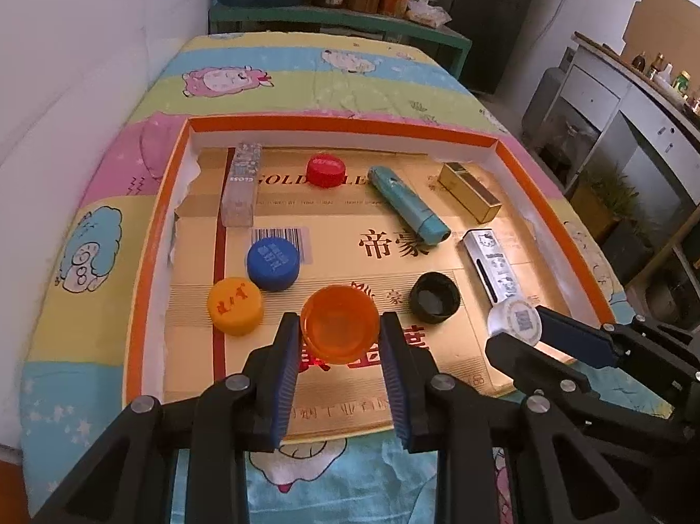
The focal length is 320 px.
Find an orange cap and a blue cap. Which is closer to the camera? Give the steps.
Orange cap: pixel (340, 320), depth ≈ 12.5 cm
Blue cap: pixel (271, 259), depth ≈ 17.1 cm
Comparison: 12.5 < 17.1
Closer: orange cap
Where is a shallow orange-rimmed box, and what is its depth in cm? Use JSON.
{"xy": [580, 289], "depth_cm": 20.2}
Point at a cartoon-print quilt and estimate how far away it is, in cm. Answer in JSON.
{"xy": [364, 494], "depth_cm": 11.6}
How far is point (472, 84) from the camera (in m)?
1.922
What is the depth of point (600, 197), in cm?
97.0
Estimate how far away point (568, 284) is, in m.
0.214
